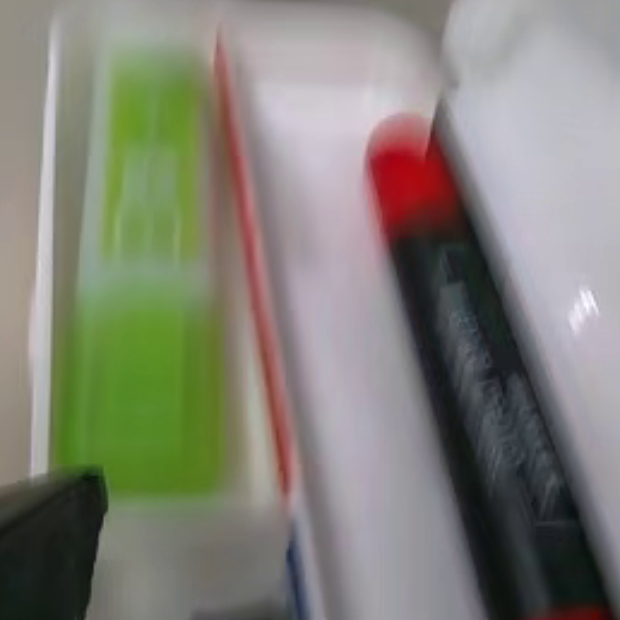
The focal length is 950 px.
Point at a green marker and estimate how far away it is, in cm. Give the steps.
Position in the image: (140, 390)
Edges: (78, 273), (215, 273)
Apparent size = 215 - 78 = 137 px
Actual size ≈ 2.5 cm
Distance from the camera = focal length × actual size / apparent size = 950 × 2.5 / 137 = 17.3 cm
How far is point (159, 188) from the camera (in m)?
0.185
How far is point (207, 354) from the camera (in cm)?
16.5
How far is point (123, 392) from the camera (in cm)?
15.8
